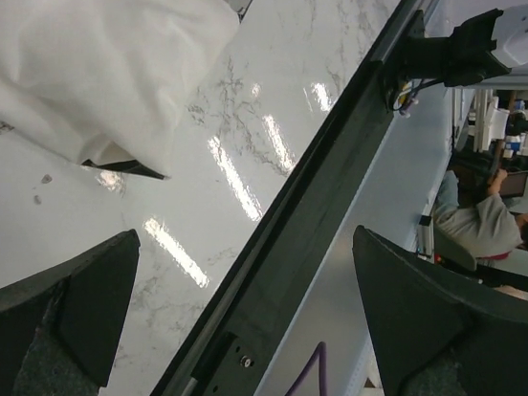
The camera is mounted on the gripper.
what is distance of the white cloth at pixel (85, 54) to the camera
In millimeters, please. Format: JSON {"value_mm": 181}
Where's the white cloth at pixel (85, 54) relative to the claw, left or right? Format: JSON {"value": "left"}
